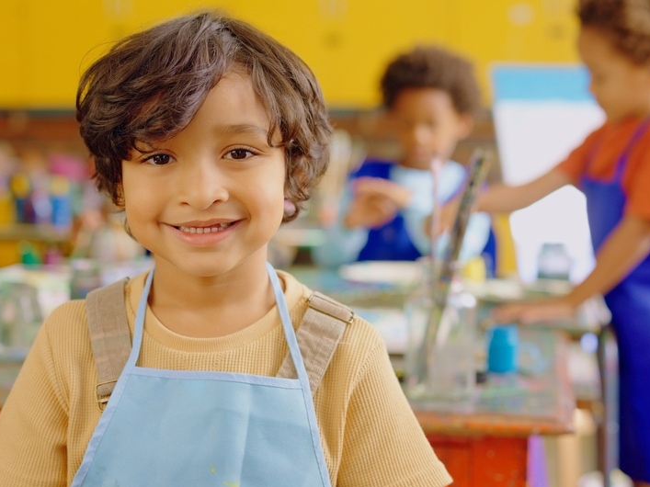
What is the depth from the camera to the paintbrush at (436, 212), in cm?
135.7
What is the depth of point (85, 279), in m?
1.599
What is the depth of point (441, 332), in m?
1.316
